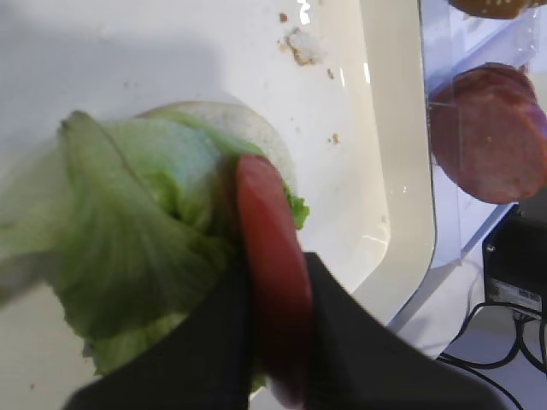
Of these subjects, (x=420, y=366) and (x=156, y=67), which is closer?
(x=420, y=366)

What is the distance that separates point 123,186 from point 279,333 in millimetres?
50

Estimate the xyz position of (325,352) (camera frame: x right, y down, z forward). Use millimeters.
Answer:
(8, 28, 70)

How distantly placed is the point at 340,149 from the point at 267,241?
0.113m

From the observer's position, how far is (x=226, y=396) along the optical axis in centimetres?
5.6

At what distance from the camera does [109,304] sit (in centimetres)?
11.1

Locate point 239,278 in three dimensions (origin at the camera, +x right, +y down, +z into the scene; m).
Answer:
(-0.008, 0.022, 0.098)

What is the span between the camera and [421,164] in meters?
0.219

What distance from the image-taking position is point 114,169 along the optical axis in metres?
0.098

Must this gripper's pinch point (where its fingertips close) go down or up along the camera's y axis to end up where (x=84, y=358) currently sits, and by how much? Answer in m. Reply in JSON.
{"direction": "down", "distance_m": 0.029}

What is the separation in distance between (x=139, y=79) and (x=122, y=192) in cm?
4.5

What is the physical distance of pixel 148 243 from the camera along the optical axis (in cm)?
10.8

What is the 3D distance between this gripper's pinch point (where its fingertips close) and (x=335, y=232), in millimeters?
99

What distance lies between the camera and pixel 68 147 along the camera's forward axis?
0.093 metres

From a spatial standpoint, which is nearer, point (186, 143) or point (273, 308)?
point (273, 308)

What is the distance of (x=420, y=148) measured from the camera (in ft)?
0.701

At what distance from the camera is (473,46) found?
269 millimetres

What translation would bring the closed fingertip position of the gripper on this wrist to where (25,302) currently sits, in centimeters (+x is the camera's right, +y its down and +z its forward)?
(-7.3, 0.6, 0.1)

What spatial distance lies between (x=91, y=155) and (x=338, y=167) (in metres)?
0.132

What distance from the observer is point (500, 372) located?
0.533 m

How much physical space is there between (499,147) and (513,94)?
0.026 meters

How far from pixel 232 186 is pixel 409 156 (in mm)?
128

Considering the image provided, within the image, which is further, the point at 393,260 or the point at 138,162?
the point at 393,260

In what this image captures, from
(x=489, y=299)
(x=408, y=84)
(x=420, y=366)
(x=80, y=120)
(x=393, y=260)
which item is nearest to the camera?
(x=420, y=366)

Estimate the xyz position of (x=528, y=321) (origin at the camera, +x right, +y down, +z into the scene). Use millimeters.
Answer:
(293, 157, 486)

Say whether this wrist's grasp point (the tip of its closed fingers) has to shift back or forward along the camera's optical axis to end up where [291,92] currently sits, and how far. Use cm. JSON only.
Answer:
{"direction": "forward", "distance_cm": 5.0}

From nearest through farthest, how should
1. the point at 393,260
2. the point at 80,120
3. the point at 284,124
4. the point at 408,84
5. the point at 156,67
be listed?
1. the point at 80,120
2. the point at 156,67
3. the point at 284,124
4. the point at 408,84
5. the point at 393,260
